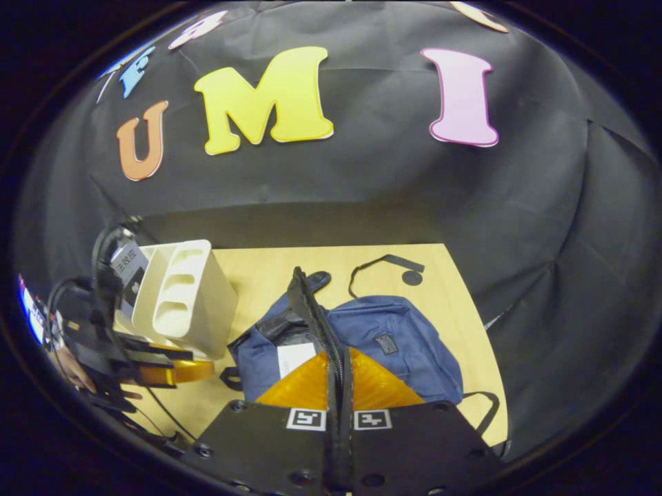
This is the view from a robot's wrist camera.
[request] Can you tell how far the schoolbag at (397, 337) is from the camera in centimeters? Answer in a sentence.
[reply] Relative to the camera, the schoolbag at (397, 337) sits at a depth of 38.5 cm.
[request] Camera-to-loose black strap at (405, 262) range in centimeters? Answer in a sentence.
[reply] The estimated depth of the loose black strap at (405, 262) from the camera is 64.2 cm.
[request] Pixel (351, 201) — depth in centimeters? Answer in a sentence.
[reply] The camera depth at pixel (351, 201) is 59.6 cm.
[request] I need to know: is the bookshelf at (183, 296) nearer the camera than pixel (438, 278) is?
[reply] Yes
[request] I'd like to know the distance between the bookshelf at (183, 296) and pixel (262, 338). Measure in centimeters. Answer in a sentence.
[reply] As the crow flies, the bookshelf at (183, 296) to pixel (262, 338) is 18.8 cm.
